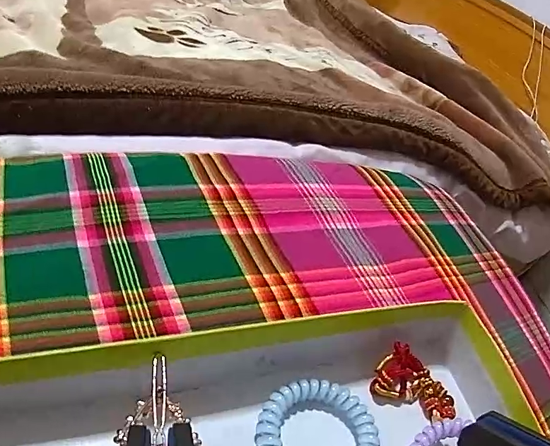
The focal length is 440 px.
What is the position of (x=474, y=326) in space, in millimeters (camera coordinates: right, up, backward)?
(107, -46, -207)

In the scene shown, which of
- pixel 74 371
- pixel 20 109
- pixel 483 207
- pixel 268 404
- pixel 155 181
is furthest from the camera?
pixel 483 207

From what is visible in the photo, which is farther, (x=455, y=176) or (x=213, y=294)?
(x=455, y=176)

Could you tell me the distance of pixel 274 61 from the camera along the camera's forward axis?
0.755 metres

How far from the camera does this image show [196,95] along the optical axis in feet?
1.318

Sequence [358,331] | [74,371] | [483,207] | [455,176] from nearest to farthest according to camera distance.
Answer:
1. [74,371]
2. [358,331]
3. [455,176]
4. [483,207]

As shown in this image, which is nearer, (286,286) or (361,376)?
(361,376)

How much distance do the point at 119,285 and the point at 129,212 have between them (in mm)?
52

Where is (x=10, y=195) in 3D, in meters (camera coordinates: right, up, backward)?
(-0.136, 0.020, -0.200)

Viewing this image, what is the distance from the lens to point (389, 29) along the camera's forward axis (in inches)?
43.15

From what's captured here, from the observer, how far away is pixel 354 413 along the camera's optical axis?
0.540 feet

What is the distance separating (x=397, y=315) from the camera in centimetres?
18.8

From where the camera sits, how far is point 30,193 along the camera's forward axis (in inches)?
8.11

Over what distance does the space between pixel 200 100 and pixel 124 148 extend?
3.76 inches

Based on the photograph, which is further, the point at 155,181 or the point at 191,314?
the point at 155,181

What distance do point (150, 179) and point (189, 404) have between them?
5.61 inches

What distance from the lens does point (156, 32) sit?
0.734 m

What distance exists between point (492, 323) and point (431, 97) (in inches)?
27.83

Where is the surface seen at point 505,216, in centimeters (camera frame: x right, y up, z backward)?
(39.4, 3.4, -66.9)

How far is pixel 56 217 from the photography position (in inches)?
7.87

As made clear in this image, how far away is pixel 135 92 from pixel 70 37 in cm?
32.6

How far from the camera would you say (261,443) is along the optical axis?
0.141 metres

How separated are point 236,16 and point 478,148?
2.246 ft
